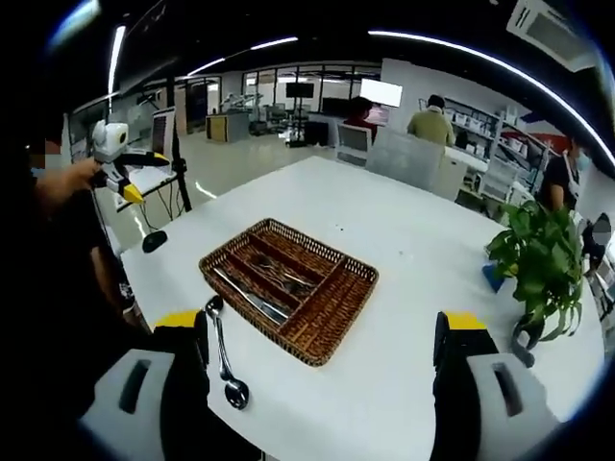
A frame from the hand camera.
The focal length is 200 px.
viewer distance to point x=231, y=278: 17.1 inches
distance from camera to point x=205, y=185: 105.9 inches
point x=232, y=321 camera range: 14.0 inches
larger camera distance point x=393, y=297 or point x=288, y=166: point x=288, y=166
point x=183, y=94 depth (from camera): 183.1 inches
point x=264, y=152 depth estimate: 159.0 inches
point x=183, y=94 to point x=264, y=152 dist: 178.8 inches
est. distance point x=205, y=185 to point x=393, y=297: 119.8 inches
